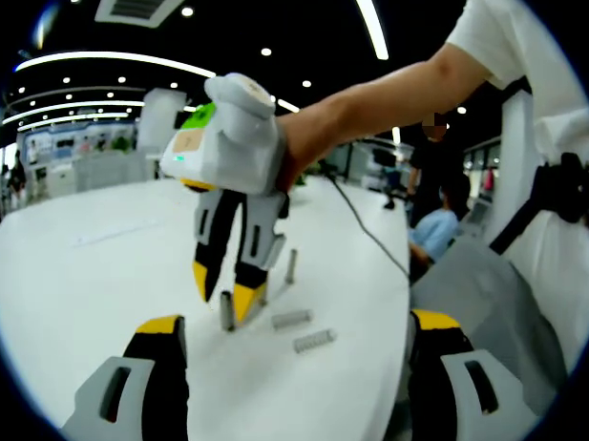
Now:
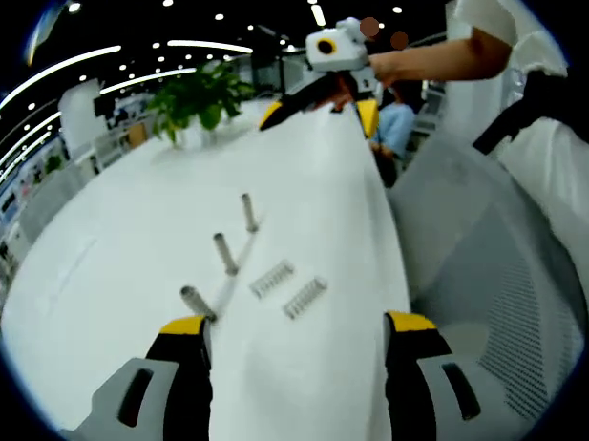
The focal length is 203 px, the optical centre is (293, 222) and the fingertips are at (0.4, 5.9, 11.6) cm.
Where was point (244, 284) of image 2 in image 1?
[268, 315]
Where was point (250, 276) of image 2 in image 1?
[275, 311]
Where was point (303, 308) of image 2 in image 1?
[309, 348]
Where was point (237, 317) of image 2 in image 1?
[252, 335]
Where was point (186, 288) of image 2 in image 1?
[226, 292]
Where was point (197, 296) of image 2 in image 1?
[231, 303]
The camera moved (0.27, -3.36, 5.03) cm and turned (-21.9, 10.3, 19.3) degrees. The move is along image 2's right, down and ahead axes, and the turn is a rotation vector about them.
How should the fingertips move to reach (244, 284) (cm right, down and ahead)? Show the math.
In image 1: (268, 315)
Lens distortion: too large to triangulate
Depth by eye ~ 21.6 cm
Right of the camera ~ -5.5 cm
Down from the camera ~ 7.0 cm
From the fingertips = (right, down, depth) - fingertips = (-5.5, 7.0, 21.6) - (0.4, 5.9, 11.6) = (-5.9, 1.1, 10.0) cm
Would closing now pinch that exact spot? no
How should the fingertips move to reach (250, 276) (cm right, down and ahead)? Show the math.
In image 1: (275, 311)
Lens distortion: too large to triangulate
Depth by eye ~ 22.5 cm
Right of the camera ~ -4.9 cm
Down from the camera ~ 6.2 cm
From the fingertips = (right, down, depth) - fingertips = (-4.9, 6.2, 22.5) - (0.4, 5.9, 11.6) = (-5.3, 0.3, 10.9) cm
Would closing now pinch that exact spot? no
